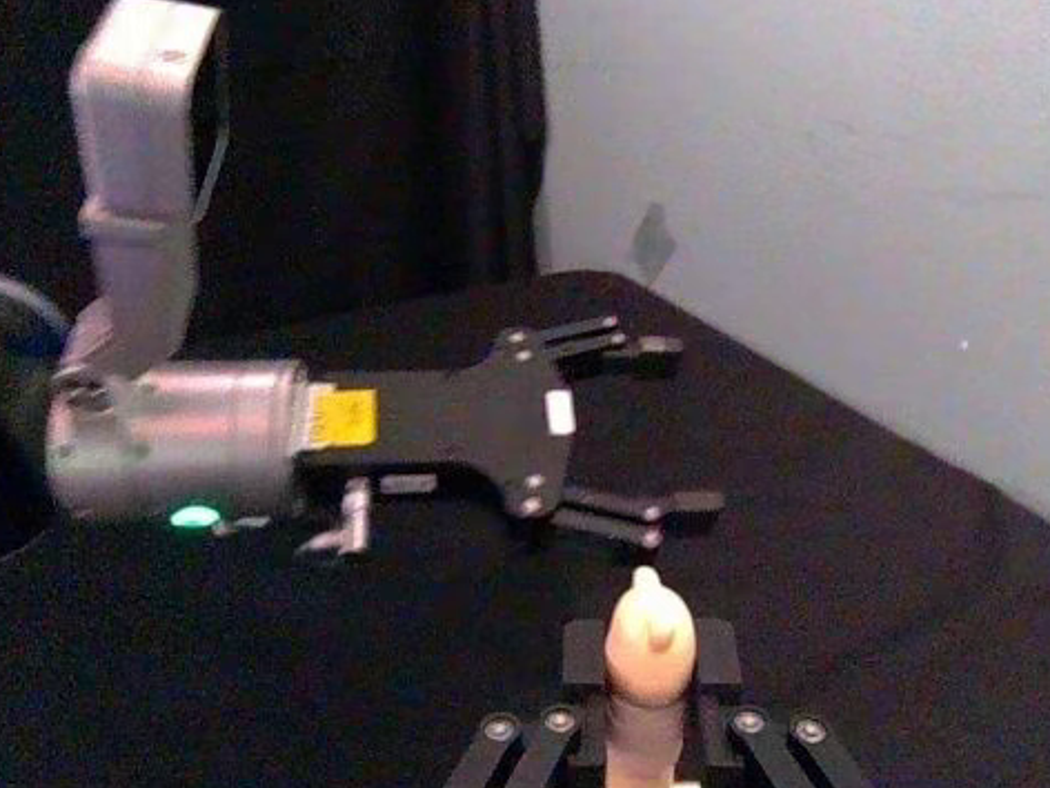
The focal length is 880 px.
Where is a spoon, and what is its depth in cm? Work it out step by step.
Pixel: (646, 648)
Endpoints: (609, 694), (683, 695)
Size in pixels = √((683 − 609)² + (695 − 694)²) = 74 px
Physical size ≈ 1.2 cm
Distance from the camera = focal length × physical size / size in pixels = 880 × 1.2 / 74 = 14.3 cm
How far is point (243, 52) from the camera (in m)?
0.811
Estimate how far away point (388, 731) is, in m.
0.362
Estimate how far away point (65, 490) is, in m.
0.280
